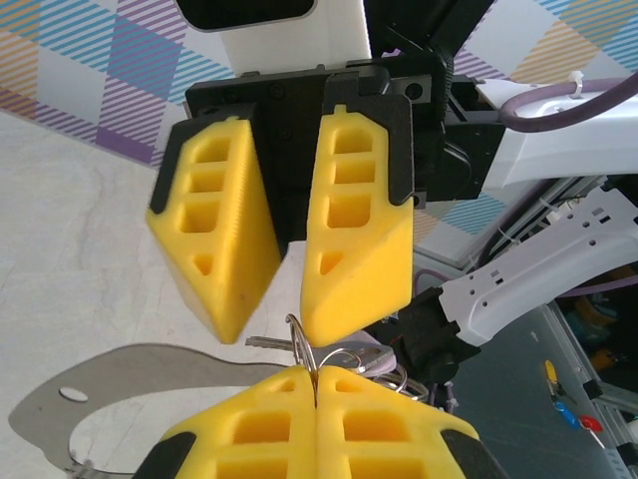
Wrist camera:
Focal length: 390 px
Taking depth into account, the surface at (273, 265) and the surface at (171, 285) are fourteen inches apart.
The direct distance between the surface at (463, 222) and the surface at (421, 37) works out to twenty-four inches.
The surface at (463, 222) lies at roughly thirty inches from the camera.
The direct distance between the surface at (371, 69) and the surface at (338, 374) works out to four inches.
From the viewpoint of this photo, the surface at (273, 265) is six inches away.
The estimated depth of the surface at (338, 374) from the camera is three inches.
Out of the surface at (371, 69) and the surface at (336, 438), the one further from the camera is the surface at (371, 69).
